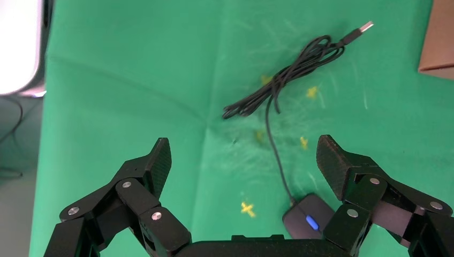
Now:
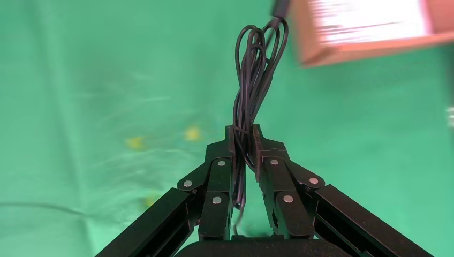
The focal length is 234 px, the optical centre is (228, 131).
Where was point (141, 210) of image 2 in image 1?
[251, 140]
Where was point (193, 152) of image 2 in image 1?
[309, 108]
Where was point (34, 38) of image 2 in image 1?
out of view
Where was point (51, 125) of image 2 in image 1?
[212, 38]
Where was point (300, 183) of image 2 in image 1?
on the gripper
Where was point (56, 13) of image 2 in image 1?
out of view
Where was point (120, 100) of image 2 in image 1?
[272, 40]
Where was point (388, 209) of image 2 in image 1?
hidden
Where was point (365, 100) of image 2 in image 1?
out of view
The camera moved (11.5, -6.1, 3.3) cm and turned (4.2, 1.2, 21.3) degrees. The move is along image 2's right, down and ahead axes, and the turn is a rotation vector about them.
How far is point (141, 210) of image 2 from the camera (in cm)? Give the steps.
Same point in image 1: (251, 140)
Lens distortion: small
With the camera's turn undone = (251, 140) rotated by (-4.2, -1.2, -21.3) degrees = (251, 149)
Parallax in x = 251 - 141 = 110 px
Pixels from centre = 251 - 228 = 23 px
Depth = (focal length * move right - pixels from centre * move ahead) / parallax = (234 * 11.5 - 23 * 3.3) / 110 = (2691 - 75.9) / 110 = 2615.1 / 110 = 23.8 cm
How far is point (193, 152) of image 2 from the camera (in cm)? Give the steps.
Same point in image 1: (309, 108)
Lens distortion: small
With the camera's turn undone = (309, 108) rotated by (-4.2, -1.2, -21.3) degrees = (292, 98)
Parallax in x = 292 - 193 = 99 px
Pixels from centre = 292 - 228 = 64 px
Depth = (focal length * move right - pixels from centre * move ahead) / parallax = (234 * 11.5 - 64 * 3.3) / 99 = (2691 - 211.2) / 99 = 2479.8 / 99 = 25.0 cm
